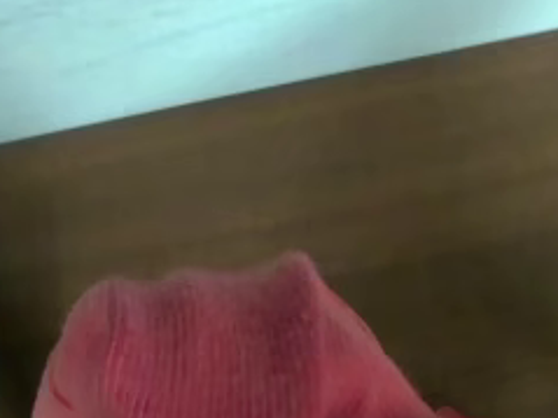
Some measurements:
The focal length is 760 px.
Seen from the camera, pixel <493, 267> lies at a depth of 49.8 cm.
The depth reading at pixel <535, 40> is 56.3 cm.
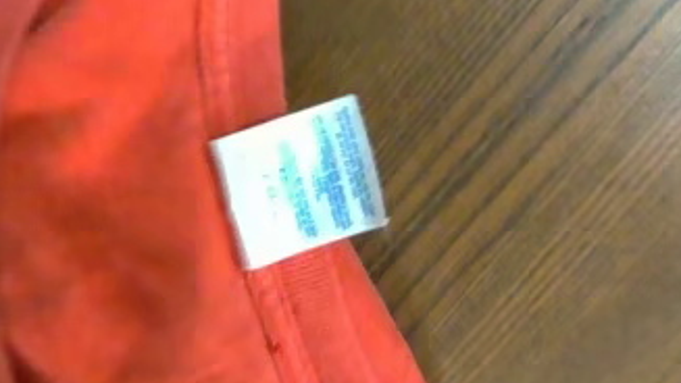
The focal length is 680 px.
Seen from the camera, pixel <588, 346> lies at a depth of 21.6 cm.
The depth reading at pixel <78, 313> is 15.8 cm.
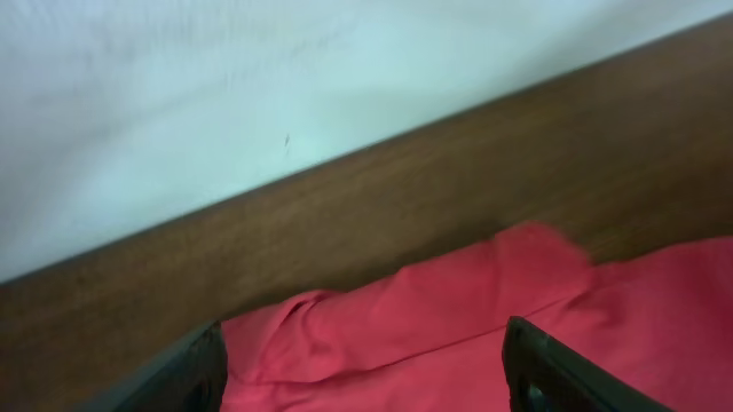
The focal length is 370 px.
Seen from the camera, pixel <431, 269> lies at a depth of 21.0 cm.
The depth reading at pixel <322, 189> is 23.8 cm.
